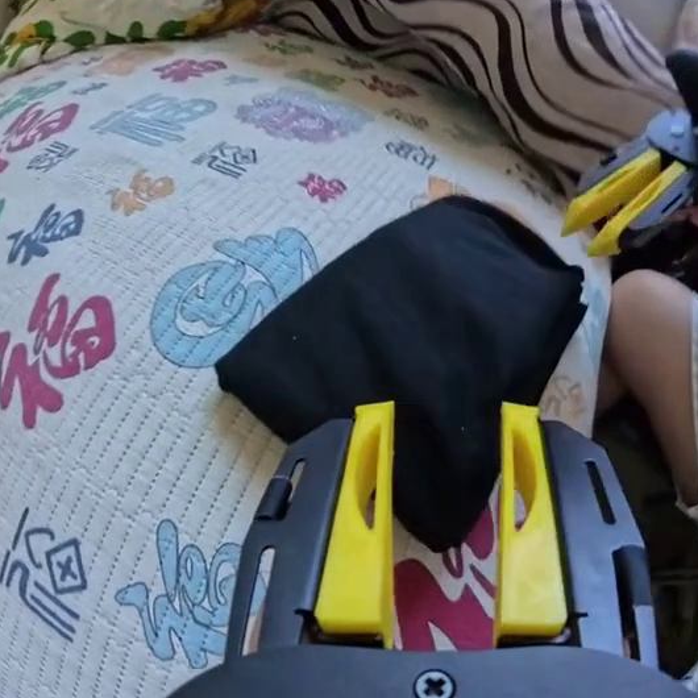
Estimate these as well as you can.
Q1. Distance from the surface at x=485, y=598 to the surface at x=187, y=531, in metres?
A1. 0.210 m.

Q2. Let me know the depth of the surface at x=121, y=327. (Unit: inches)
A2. 10.9 in.

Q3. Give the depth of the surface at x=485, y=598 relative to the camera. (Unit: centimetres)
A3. 21.0 cm.

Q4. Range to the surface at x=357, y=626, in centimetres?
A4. 5.7 cm.

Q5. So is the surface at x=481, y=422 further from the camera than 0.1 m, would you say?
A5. Yes.

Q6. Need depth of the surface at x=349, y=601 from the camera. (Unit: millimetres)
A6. 61 mm.

